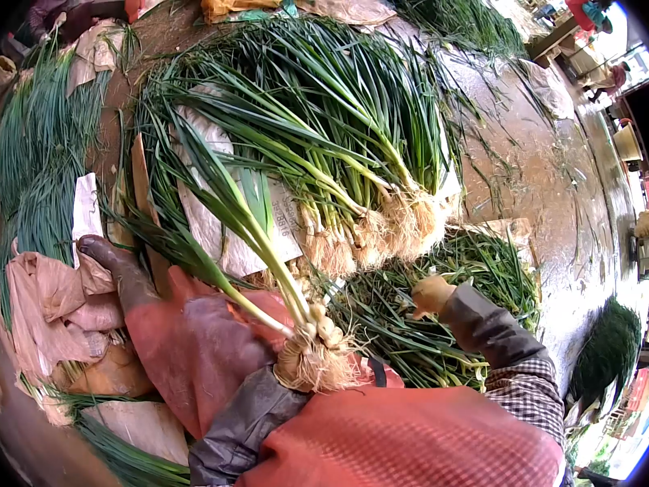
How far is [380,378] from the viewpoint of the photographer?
1.252 ft

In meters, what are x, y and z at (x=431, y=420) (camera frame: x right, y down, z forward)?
(0.109, 0.179, 0.190)

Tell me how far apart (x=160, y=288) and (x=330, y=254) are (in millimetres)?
496

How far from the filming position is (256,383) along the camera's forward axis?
309 mm

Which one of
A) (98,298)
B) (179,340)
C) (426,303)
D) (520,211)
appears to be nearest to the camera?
(179,340)

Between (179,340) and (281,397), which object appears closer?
(281,397)

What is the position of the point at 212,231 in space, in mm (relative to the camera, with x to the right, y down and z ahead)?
(-263, -28, 547)

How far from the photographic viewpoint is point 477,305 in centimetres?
35.8

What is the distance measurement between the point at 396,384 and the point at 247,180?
1.723 ft

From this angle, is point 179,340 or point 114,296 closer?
point 179,340

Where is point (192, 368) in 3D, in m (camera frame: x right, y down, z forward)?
(-0.212, 0.202, 0.326)

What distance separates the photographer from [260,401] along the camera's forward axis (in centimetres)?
28.1

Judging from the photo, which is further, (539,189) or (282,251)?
(539,189)

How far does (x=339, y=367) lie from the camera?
29.7cm

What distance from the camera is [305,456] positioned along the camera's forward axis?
0.623 ft

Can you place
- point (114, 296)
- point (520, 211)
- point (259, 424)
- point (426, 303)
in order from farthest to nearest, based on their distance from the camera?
point (520, 211) → point (114, 296) → point (426, 303) → point (259, 424)

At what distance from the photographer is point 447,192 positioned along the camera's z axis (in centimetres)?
77.4

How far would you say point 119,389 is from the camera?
1.612 feet

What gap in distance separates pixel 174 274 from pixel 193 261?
2.05 inches

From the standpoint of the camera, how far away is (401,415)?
21.0 cm

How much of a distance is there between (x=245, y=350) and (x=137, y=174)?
0.63 m

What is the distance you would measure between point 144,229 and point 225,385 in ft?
1.82

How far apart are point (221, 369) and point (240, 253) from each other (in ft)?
0.96
